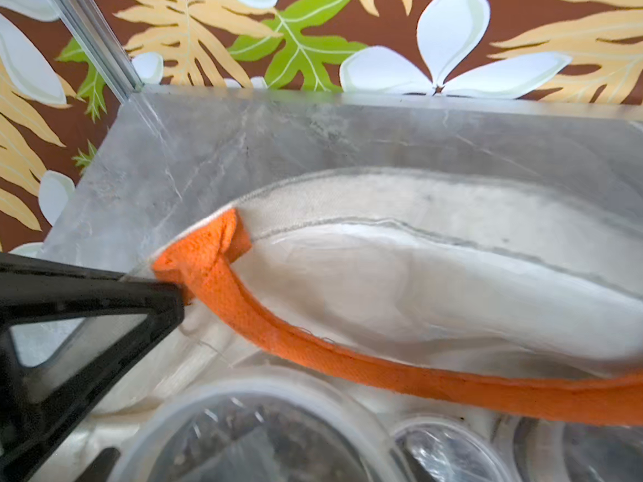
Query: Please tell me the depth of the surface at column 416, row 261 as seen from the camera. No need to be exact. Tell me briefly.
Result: About 15 cm from the camera.
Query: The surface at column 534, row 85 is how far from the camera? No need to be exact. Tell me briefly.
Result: 45 cm.
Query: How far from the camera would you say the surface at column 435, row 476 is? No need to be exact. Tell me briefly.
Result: Around 19 cm.
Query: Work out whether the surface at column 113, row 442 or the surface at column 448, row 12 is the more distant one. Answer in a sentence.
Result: The more distant is the surface at column 448, row 12.
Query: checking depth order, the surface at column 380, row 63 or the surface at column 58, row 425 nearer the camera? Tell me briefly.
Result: Should be the surface at column 58, row 425.
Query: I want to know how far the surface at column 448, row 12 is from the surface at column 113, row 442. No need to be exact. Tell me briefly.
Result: Around 45 cm, point to point.
